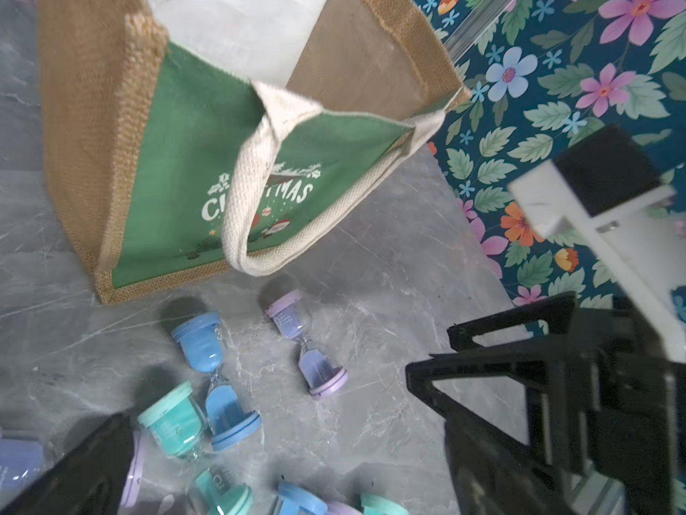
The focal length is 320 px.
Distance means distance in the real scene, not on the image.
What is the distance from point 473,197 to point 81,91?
2.438 feet

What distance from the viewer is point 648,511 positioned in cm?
13.3

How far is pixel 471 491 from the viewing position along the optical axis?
0.300 ft

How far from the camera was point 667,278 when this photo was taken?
5.85 inches

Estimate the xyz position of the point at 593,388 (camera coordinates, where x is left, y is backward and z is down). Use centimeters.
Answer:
(-9.6, -14.2, 4.7)

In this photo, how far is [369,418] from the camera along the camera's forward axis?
369mm

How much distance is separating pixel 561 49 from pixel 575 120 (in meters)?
0.118

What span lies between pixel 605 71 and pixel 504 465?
2.319 feet

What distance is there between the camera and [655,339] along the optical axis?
144mm

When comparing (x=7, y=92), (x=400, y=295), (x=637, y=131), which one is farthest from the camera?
(x=637, y=131)

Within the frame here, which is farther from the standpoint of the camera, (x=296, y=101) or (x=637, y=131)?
(x=637, y=131)

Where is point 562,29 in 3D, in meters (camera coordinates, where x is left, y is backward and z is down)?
(-0.371, -0.604, -0.368)

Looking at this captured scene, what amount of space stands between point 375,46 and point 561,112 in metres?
0.486

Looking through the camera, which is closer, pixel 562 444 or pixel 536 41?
pixel 562 444

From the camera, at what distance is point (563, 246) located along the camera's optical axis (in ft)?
2.177

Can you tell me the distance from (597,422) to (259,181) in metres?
0.166

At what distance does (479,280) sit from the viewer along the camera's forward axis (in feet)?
2.063

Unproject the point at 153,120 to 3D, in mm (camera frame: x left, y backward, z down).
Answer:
(78, -119, -53)

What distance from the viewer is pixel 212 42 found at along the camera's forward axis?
288 mm

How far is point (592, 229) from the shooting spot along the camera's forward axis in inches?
6.14

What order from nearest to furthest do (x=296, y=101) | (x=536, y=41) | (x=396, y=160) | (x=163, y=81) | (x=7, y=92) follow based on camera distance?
1. (x=163, y=81)
2. (x=296, y=101)
3. (x=396, y=160)
4. (x=7, y=92)
5. (x=536, y=41)

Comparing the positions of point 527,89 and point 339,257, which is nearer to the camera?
point 339,257

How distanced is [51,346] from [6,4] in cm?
37.0
